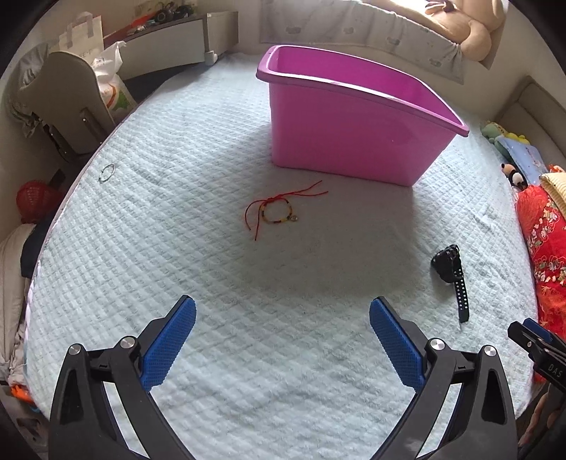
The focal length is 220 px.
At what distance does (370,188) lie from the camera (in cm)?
38.1

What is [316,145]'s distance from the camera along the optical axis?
32.7 cm

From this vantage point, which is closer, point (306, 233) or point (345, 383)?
point (345, 383)

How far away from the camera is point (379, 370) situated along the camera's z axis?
22.7 centimetres

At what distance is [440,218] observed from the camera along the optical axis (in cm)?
36.3

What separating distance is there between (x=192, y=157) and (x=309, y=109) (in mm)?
250

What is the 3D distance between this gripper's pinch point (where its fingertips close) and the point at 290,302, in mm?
148

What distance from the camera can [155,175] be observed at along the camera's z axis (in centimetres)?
36.0

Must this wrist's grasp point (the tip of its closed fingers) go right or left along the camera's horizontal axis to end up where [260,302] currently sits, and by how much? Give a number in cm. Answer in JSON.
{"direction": "left", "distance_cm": 2.8}

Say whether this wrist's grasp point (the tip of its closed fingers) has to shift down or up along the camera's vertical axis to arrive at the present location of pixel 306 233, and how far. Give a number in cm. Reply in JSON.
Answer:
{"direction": "up", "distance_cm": 4.0}

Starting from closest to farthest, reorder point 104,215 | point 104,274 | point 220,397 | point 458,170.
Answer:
point 220,397, point 104,274, point 104,215, point 458,170

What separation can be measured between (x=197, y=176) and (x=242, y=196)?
0.10m

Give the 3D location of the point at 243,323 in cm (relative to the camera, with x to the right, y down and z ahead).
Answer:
(-4.9, 10.7, 25.1)

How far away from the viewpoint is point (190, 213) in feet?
1.06

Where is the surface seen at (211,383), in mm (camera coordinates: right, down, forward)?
(-86, 175, 207)

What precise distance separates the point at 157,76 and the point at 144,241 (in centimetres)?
83.0

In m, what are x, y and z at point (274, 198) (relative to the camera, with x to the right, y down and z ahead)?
(-0.014, -0.061, 0.346)

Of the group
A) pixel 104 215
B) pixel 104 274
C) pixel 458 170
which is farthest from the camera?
pixel 458 170

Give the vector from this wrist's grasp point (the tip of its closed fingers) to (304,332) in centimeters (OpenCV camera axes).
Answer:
(2.6, 8.4, 12.1)

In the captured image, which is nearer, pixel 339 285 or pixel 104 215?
pixel 339 285

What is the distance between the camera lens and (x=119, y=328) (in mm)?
222

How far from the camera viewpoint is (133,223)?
0.31 m

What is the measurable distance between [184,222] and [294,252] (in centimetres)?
17.6

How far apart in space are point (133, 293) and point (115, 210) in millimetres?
178

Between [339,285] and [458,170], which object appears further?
[458,170]

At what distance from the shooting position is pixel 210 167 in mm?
375

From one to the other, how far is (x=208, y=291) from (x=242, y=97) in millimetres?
539
